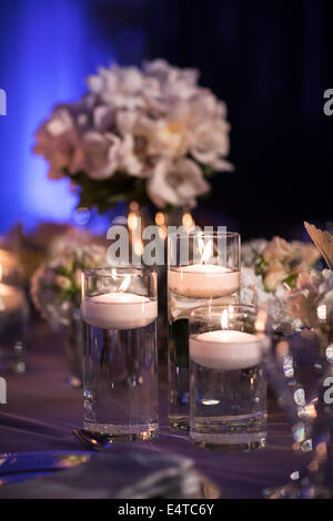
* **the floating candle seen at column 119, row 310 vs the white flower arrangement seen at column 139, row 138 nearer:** floating candle
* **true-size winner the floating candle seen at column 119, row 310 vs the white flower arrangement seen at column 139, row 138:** white flower arrangement
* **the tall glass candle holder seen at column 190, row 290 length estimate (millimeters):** 206
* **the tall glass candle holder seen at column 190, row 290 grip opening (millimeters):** 73
